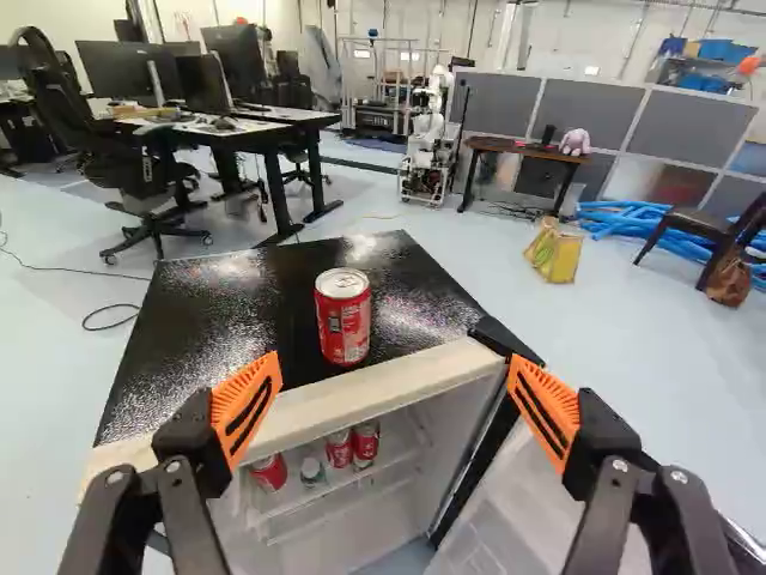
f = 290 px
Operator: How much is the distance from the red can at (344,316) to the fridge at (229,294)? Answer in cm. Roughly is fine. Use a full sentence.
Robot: A straight line from the red can at (344,316) to the fridge at (229,294) would be 25 centimetres long.
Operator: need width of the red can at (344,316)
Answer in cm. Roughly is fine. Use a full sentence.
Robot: From the image, the width of the red can at (344,316) is estimated at 6 centimetres.
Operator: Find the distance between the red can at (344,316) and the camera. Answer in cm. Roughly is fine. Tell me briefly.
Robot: The red can at (344,316) sits 29 centimetres from the camera.
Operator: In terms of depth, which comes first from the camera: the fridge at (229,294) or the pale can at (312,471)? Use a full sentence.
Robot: For the fridge at (229,294) versus the pale can at (312,471), closer to the camera is the fridge.
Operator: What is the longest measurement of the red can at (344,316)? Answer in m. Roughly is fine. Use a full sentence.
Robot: The maximum extent of the red can at (344,316) is roughly 0.11 metres.
